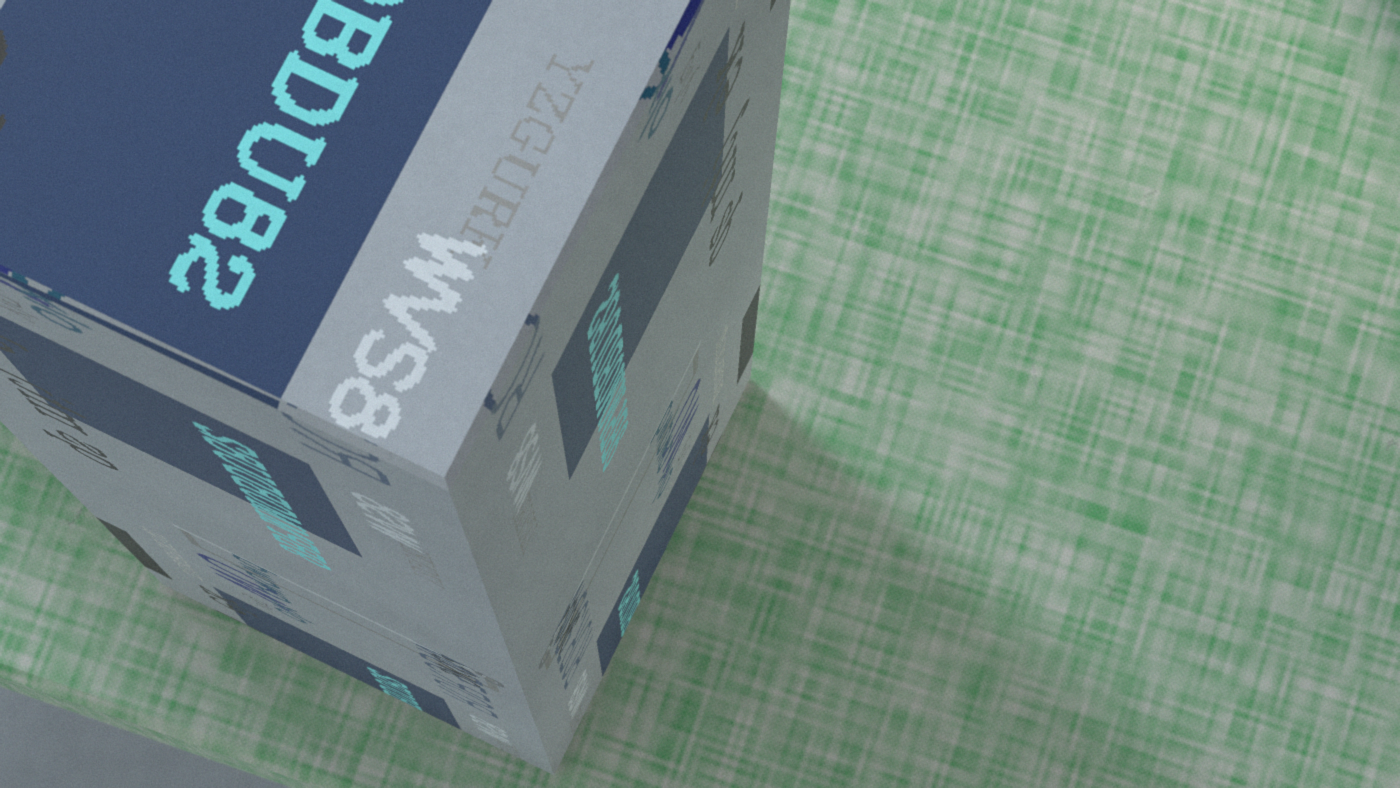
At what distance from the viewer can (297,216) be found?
0.819ft

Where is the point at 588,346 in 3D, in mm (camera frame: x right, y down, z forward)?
(-11, -5, 284)

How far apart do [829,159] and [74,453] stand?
0.17 meters

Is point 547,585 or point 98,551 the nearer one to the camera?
point 547,585

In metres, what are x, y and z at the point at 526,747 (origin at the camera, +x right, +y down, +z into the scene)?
(-0.026, 0.053, 0.436)

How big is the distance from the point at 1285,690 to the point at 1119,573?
0.03 m

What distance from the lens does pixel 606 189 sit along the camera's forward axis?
252 mm

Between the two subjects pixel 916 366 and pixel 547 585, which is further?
pixel 916 366

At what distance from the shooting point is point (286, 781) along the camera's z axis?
1.561 feet

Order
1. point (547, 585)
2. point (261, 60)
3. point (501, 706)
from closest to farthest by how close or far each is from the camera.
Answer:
point (261, 60), point (547, 585), point (501, 706)

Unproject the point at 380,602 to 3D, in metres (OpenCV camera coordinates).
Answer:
(-0.038, 0.025, 0.346)

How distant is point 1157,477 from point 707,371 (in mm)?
101

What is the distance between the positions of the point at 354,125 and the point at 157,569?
207 millimetres

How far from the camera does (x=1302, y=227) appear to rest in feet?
1.58

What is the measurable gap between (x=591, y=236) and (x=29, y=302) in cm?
4.9

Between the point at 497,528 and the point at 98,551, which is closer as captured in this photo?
the point at 497,528

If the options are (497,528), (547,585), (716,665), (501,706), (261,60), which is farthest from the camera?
(716,665)

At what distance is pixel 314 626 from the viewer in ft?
1.36

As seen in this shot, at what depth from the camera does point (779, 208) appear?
0.48 metres

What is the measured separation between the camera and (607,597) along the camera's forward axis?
1.357 feet

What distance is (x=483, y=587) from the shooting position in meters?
0.29

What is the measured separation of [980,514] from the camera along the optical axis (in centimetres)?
47.1

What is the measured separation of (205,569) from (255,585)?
15mm
